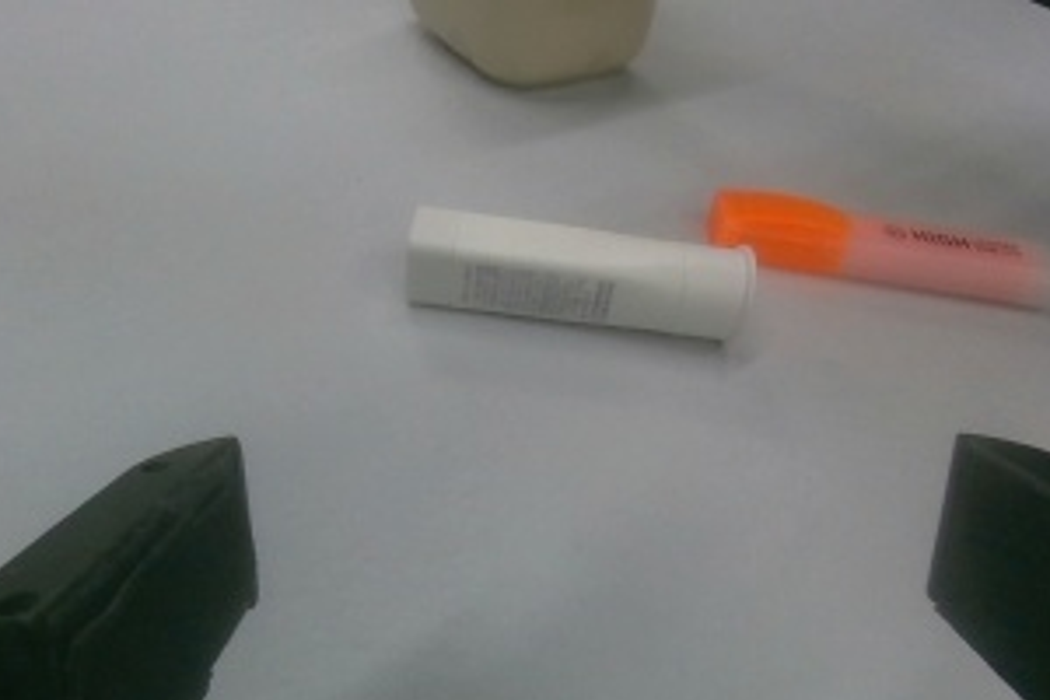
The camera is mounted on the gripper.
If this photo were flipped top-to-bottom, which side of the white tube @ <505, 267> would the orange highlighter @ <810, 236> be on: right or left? Right.
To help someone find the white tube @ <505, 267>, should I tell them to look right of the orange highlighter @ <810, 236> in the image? No.
